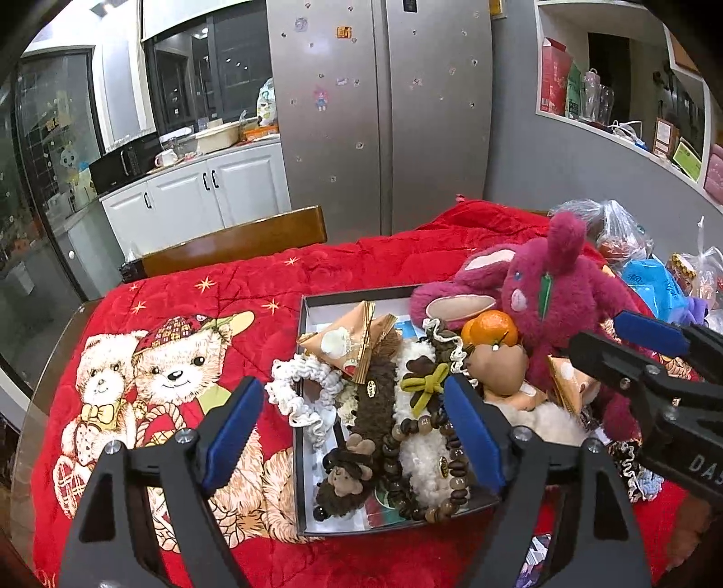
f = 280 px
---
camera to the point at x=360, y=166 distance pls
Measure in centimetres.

104.3

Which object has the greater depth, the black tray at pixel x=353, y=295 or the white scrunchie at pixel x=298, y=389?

black tray

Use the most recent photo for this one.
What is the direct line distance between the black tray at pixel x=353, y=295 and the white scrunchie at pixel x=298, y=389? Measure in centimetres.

11.5

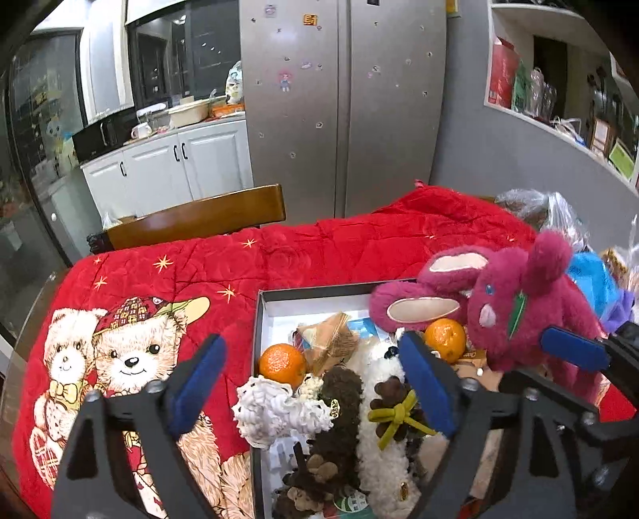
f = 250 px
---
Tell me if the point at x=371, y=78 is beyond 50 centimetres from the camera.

yes

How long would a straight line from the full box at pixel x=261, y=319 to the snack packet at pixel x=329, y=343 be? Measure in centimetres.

6.5

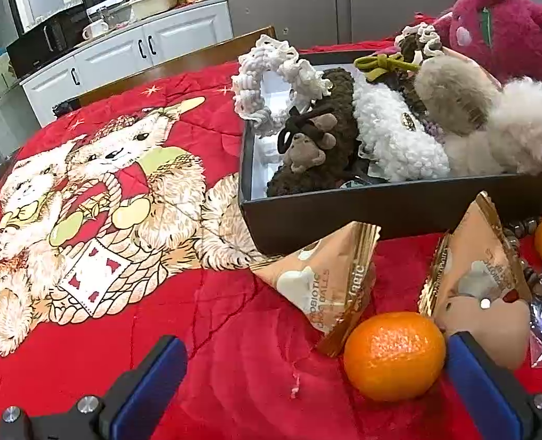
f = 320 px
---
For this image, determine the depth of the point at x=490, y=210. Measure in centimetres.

11.0

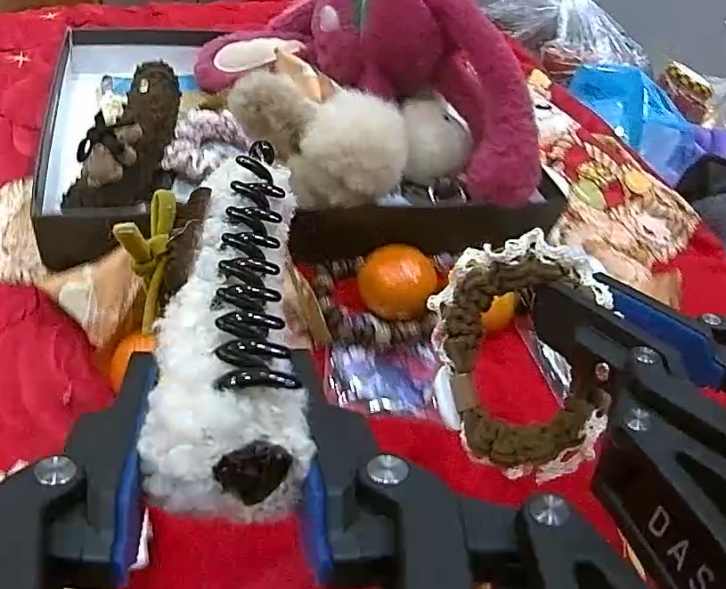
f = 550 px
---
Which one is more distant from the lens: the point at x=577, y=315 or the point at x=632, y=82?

point at x=632, y=82

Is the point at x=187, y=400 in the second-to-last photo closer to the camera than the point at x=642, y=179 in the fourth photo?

yes

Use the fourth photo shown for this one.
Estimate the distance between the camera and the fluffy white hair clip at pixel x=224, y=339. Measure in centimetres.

10.4

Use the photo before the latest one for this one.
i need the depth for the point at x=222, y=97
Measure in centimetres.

32.8

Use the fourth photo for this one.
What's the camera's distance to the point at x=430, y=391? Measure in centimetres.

25.8

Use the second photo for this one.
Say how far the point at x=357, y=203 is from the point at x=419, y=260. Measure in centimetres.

95.2

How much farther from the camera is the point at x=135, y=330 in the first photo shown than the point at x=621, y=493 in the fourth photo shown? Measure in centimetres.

20.0

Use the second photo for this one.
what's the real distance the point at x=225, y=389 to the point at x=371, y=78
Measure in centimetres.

111.7

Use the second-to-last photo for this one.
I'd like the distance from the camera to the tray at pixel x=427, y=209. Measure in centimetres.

14.3

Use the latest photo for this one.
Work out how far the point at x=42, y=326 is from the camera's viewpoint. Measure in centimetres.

21.6

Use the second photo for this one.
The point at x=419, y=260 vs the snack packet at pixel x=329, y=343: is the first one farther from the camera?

yes

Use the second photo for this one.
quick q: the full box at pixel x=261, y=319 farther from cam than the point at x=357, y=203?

no

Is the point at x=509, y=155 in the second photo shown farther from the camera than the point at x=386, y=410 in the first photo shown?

yes

